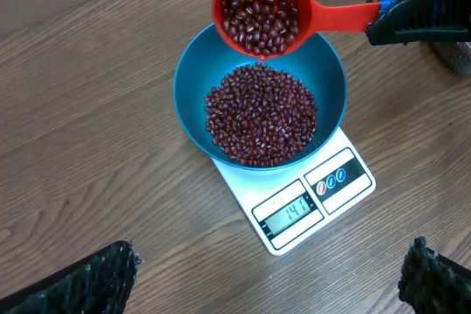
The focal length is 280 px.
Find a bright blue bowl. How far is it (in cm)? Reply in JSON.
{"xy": [209, 60], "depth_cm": 31.1}
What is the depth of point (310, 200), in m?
0.331
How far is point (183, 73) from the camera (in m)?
0.280
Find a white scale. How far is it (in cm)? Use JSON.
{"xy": [293, 197], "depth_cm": 32.9}
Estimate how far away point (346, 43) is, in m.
0.409
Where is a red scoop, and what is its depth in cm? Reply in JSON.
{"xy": [320, 17], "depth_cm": 17.8}
